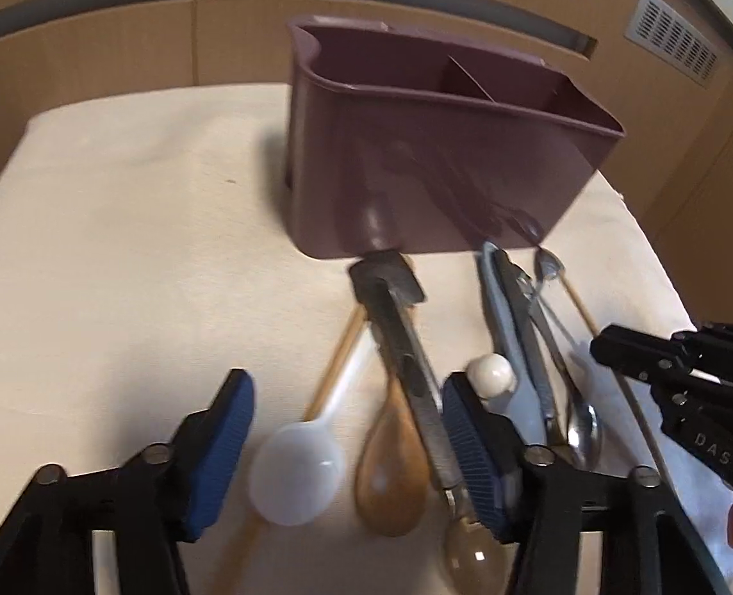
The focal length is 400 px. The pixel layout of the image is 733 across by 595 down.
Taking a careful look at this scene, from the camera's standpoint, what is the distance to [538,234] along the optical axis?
0.242 m

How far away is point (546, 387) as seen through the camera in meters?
0.185

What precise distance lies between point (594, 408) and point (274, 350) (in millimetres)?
176

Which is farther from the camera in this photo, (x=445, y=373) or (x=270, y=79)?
(x=270, y=79)

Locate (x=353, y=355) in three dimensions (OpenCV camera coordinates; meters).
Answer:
(-0.006, 0.027, 0.183)

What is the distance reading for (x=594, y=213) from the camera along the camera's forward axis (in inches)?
11.33

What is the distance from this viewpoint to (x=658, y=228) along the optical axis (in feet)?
2.184

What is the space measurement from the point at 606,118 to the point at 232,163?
0.243 metres

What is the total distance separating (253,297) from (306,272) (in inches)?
1.25

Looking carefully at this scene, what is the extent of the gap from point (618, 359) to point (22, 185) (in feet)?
1.276

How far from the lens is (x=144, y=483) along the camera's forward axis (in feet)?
0.206

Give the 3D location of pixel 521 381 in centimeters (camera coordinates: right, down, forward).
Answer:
(7.3, 4.0, 17.4)

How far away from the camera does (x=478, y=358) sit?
0.186 m

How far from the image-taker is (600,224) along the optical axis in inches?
11.06

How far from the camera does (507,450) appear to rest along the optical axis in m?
0.080

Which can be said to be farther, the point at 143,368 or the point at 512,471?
the point at 143,368

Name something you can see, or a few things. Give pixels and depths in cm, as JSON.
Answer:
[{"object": "wooden spoon", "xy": [389, 474], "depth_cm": 14.8}, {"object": "maroon divided caddy", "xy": [440, 159], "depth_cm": 16.7}, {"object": "white spoon", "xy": [296, 474], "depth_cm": 14.5}, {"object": "dark translucent spoon", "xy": [475, 562], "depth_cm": 13.2}]
